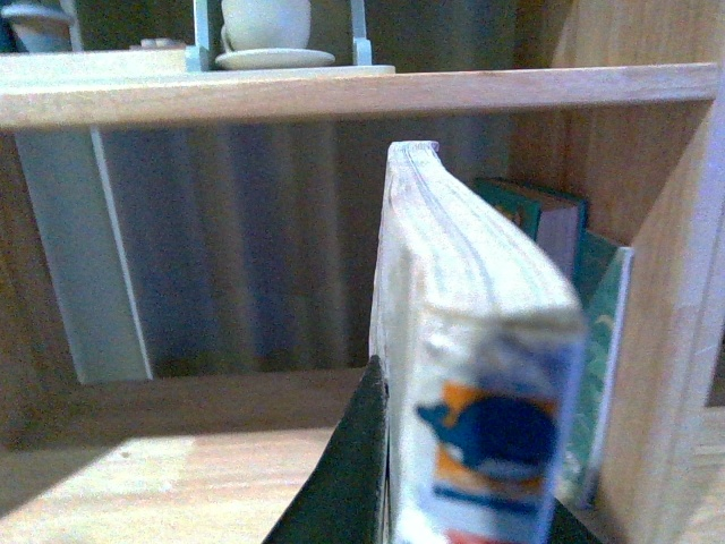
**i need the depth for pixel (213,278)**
66.7 centimetres

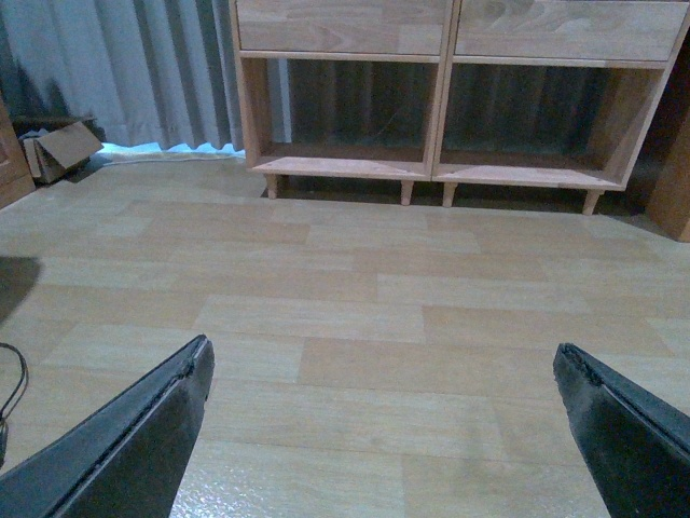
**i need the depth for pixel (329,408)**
72.7 centimetres

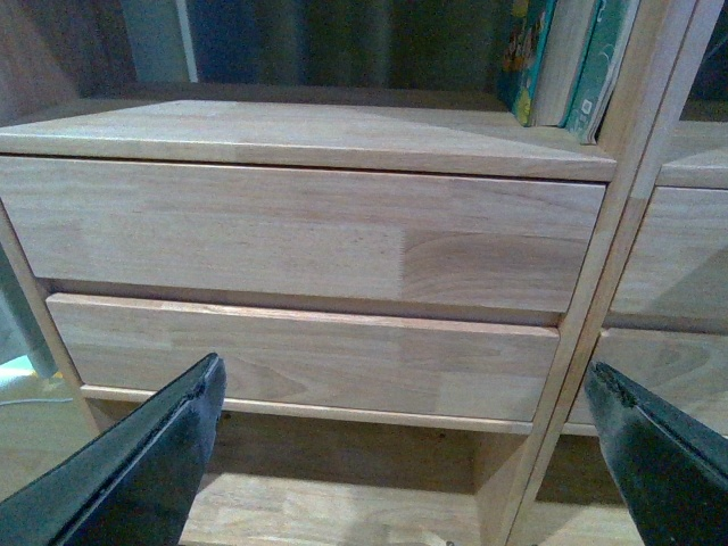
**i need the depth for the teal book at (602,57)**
38.4 centimetres

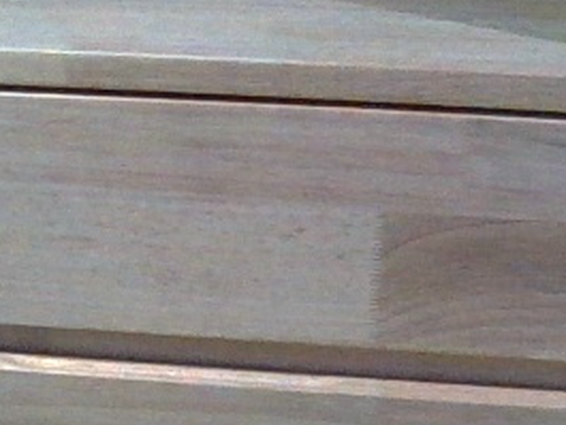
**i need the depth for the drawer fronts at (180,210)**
42.7 centimetres

